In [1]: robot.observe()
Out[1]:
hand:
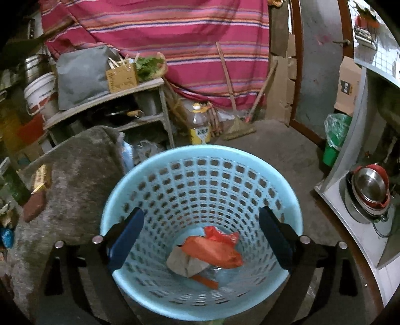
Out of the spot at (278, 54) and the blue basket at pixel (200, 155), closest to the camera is the blue basket at pixel (200, 155).
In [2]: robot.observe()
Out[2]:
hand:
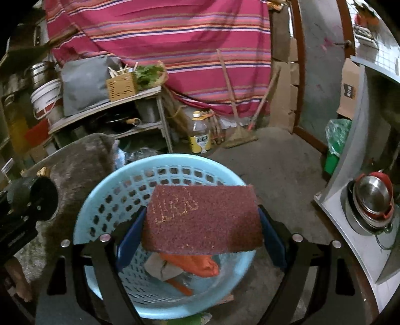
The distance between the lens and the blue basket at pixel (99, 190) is twenty-one centimetres.
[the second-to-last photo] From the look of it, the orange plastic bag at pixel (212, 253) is twenty-nine centimetres from the camera.
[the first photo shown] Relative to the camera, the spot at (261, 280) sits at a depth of thirteen centimetres.
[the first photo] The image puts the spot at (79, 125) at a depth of seventy-one centimetres.
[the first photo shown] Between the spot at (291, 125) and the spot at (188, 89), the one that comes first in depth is the spot at (188, 89).
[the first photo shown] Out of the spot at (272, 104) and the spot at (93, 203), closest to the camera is the spot at (93, 203).
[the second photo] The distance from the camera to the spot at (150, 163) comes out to twenty-seven centimetres.
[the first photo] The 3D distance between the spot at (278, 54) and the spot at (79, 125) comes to one hundred seventy-one centimetres.
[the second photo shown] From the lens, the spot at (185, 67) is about one hundred centimetres away.
